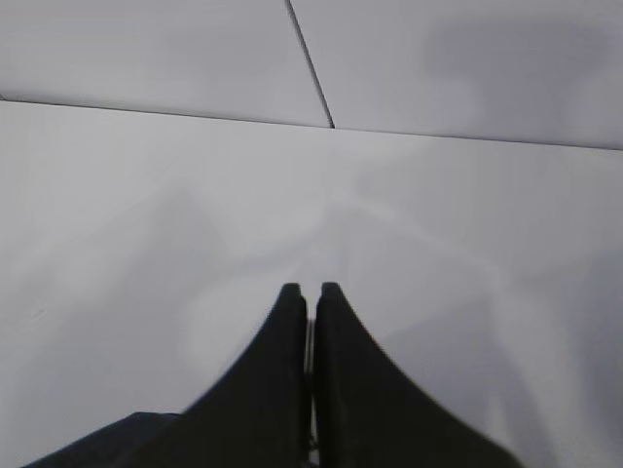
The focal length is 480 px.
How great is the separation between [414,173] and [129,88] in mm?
263

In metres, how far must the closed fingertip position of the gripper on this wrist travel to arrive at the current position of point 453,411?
0.17

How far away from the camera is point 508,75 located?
0.891 feet

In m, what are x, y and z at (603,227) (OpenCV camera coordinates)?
(0.164, 0.007, 0.273)

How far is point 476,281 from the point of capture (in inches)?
10.95

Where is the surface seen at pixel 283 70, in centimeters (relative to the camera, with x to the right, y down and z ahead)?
(-2.1, -10.0, 33.1)

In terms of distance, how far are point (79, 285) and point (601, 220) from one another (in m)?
0.36

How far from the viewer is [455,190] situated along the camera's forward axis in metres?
0.31

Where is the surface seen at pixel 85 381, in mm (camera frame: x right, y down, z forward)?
(-154, 112, 326)

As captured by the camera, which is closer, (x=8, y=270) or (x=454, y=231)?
(x=454, y=231)

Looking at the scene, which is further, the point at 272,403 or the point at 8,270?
the point at 8,270

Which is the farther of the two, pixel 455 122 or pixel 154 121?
pixel 154 121

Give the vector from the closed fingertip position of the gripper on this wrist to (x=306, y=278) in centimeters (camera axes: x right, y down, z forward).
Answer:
(-0.4, 1.5, 19.2)

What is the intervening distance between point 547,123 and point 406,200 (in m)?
0.10

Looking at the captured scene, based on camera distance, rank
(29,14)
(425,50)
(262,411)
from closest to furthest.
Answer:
(262,411)
(425,50)
(29,14)

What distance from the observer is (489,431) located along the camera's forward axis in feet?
0.78

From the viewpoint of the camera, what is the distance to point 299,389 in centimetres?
7.9

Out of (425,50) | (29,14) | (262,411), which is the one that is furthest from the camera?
(29,14)

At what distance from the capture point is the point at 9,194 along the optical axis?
454 mm

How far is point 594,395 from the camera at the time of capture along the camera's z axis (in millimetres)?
233

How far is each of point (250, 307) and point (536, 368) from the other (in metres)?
0.17

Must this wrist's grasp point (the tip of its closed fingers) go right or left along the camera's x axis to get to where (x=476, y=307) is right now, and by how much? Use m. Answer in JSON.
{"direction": "right", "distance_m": 0.093}

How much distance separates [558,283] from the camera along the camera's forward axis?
0.26 meters

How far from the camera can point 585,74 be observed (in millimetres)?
254

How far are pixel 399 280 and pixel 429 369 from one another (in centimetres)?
5.5

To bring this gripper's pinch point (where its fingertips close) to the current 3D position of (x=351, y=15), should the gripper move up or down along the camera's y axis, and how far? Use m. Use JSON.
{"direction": "up", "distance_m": 0.137}

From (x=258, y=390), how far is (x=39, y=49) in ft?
1.45
